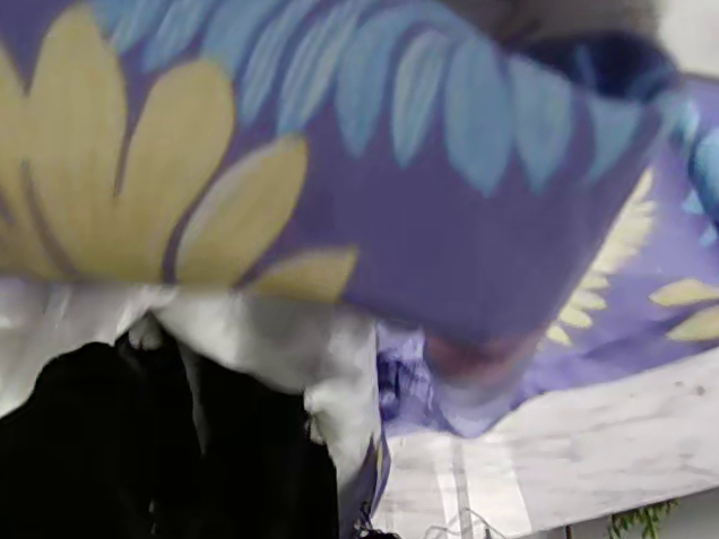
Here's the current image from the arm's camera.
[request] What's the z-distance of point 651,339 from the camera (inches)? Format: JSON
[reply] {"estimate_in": 10.2}
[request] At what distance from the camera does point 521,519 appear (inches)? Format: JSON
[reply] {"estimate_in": 25.9}
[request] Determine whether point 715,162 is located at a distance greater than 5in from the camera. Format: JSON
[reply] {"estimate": true}
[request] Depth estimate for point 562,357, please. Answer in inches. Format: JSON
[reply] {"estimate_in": 10.6}
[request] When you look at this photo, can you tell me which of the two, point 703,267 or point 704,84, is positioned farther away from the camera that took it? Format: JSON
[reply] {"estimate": "point 703,267"}
